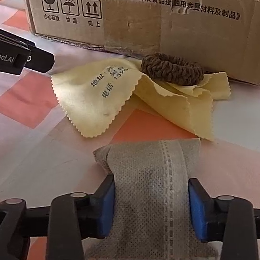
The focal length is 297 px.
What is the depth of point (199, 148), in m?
0.194
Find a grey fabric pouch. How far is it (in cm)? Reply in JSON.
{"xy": [149, 172], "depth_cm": 14.4}
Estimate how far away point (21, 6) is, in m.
0.352
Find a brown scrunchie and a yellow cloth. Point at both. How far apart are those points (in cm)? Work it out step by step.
Brown scrunchie: at (173, 70), depth ≈ 21.5 cm
Yellow cloth: at (115, 97), depth ≈ 19.6 cm
Offset in the image plane ≈ 4.5 cm
Depth offset = 21.5 - 19.6 = 1.9 cm
Distance = √(offset in the image plane² + depth offset²) = √(4.5² + 1.9²) = 4.9 cm
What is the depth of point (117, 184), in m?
0.141
